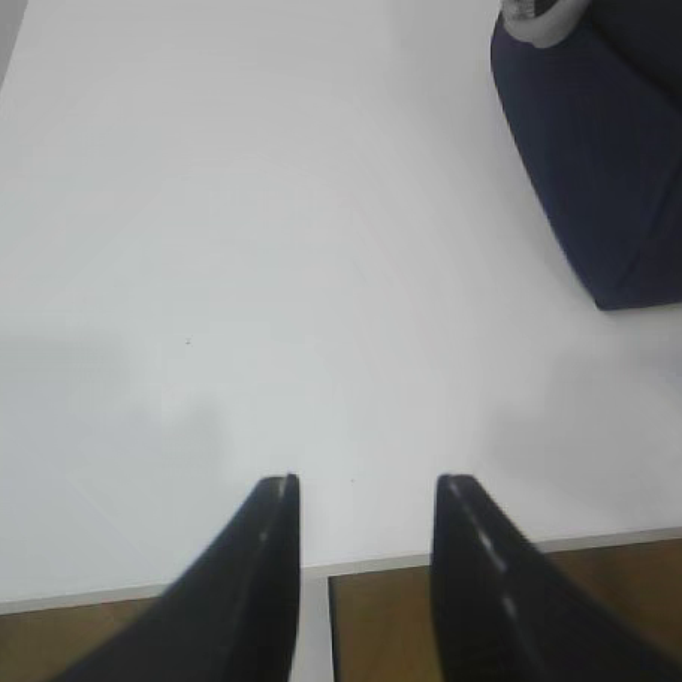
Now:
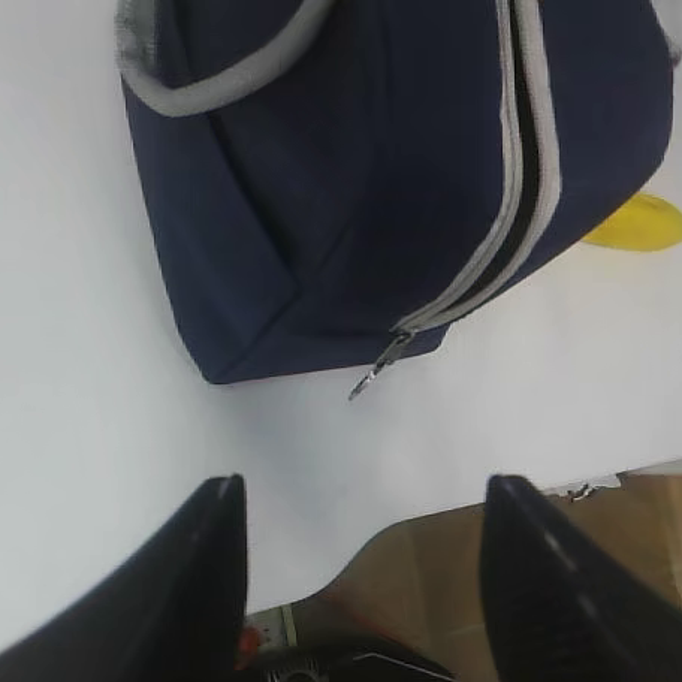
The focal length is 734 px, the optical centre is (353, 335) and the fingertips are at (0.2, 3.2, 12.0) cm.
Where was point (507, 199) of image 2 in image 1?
out of view
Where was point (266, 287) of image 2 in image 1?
[660, 150]
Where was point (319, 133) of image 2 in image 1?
out of view
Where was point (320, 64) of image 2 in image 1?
out of view
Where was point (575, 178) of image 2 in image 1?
out of view
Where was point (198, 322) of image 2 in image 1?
[586, 239]
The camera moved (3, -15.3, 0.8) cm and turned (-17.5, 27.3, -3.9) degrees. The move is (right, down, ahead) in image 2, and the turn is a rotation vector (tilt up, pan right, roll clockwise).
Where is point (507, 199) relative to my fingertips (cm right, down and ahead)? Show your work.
In image 1: out of view, so can't triangulate
Estimated depth ≈ 22.9 cm
Right of the camera = (x - centre x) × depth / focal length = (507 - 353) × 22.9 / 734 = 4.8 cm
Down from the camera = (y - centre y) × depth / focal length = (199 - 335) × 22.9 / 734 = -4.2 cm
Offset = (right, down, depth) - fingertips = (4.8, -4.2, 22.9) - (0.2, 3.2, 12.0) = (4.6, -7.4, 10.9) cm
Would closing now pinch that exact spot? no
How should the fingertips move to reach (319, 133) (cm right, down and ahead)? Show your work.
In image 1: out of view, so can't triangulate
Estimated depth ≈ 23.0 cm
Right of the camera = (x - centre x) × depth / focal length = (319 - 353) × 23.0 / 734 = -1.1 cm
Down from the camera = (y - centre y) × depth / focal length = (133 - 335) × 23.0 / 734 = -6.3 cm
Offset = (right, down, depth) - fingertips = (-1.1, -6.3, 23.0) - (0.2, 3.2, 12.0) = (-1.3, -9.5, 11.0) cm
Would closing now pinch that exact spot? no
